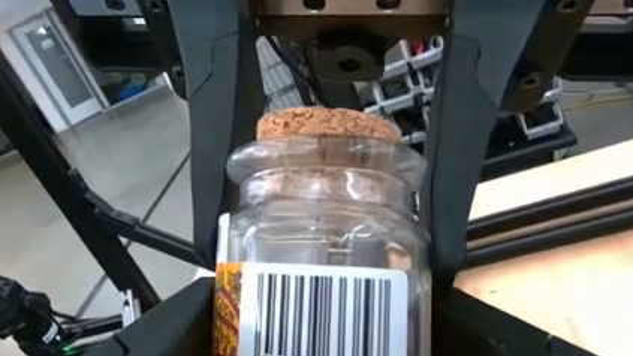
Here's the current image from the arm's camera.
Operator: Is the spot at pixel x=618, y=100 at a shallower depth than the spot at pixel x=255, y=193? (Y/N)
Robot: N
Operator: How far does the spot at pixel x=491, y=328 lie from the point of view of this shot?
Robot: 0.079 m
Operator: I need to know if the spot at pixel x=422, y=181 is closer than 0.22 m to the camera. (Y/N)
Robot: Y
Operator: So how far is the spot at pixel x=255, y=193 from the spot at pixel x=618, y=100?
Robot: 2.833 m
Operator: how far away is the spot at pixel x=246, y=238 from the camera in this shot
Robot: 0.085 m
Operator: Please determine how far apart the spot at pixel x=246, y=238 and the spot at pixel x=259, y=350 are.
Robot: 0.019 m
